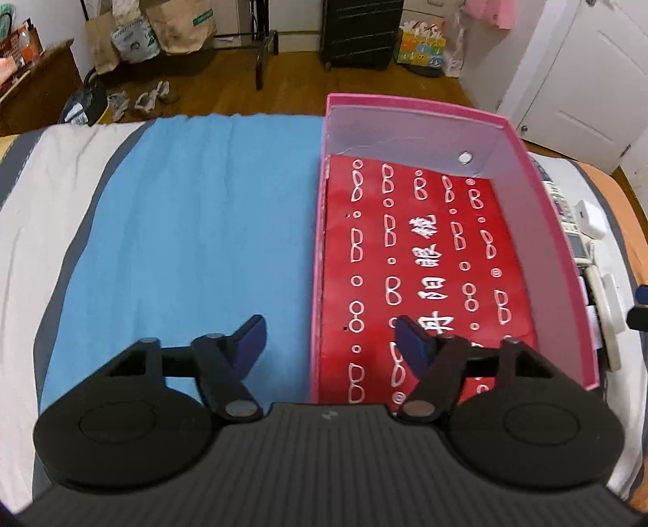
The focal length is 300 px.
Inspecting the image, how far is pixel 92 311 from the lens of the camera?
0.813ft

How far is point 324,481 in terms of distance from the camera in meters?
0.041

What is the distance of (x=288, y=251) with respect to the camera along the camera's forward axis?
11.84 inches

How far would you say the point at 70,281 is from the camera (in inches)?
10.17

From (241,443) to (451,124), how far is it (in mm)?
336

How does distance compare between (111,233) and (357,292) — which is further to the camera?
(111,233)

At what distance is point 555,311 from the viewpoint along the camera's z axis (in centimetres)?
20.9

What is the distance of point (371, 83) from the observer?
4.114 ft

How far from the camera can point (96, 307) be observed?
250 mm

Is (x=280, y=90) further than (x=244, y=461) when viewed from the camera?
Yes

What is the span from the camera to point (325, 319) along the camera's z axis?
0.817ft

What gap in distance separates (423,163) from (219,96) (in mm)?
1129

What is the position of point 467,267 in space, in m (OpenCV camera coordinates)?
(0.134, 0.013, 0.272)

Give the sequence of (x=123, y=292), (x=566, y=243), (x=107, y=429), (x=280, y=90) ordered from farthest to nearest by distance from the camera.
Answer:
1. (x=280, y=90)
2. (x=123, y=292)
3. (x=566, y=243)
4. (x=107, y=429)

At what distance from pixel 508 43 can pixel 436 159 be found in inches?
45.73

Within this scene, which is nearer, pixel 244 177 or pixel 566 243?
pixel 566 243

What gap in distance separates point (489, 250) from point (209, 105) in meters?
1.205

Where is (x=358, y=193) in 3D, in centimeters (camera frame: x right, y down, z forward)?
(2.9, -6.1, 30.2)

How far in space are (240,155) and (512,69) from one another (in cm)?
122.6

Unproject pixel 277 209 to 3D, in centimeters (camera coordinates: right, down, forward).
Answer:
(-5.7, -4.9, 32.6)

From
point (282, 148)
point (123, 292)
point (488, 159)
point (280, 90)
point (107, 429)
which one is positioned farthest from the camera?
point (280, 90)

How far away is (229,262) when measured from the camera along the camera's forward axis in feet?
0.955
